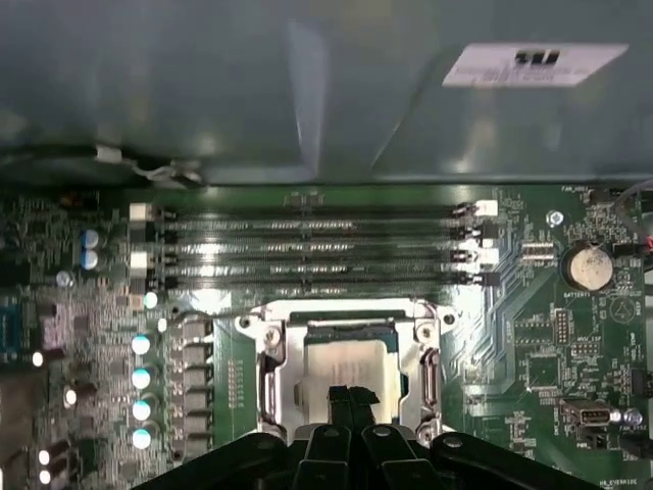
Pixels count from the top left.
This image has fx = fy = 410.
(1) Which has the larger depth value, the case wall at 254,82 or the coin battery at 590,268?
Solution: The coin battery.
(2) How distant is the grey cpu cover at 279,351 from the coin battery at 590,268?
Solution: Approx. 5.8 in.
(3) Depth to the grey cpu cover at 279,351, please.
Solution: Approx. 7.2 in.
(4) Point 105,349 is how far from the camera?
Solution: Approx. 7.2 in.
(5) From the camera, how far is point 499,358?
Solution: Approx. 7.4 in.
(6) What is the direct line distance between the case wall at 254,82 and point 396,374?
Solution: Approx. 5.4 in.
